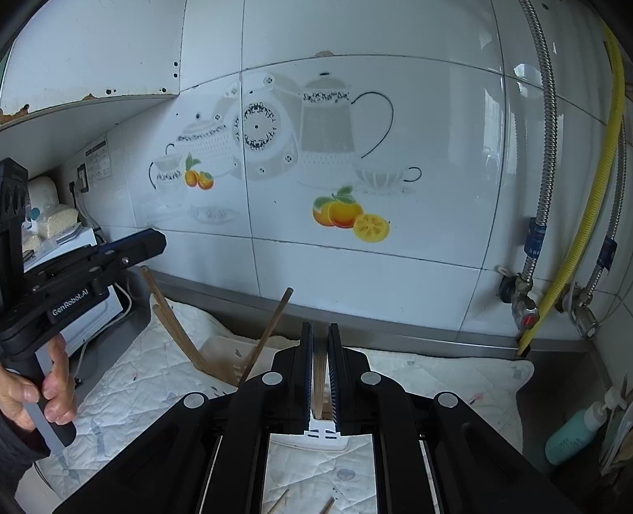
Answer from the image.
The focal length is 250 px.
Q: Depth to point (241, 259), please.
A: 402 millimeters
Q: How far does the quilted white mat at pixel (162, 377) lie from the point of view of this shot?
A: 368 millimeters
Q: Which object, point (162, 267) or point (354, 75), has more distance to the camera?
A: point (162, 267)
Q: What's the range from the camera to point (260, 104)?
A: 280 millimeters
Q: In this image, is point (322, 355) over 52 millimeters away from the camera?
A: yep
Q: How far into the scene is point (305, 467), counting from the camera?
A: 250 millimeters
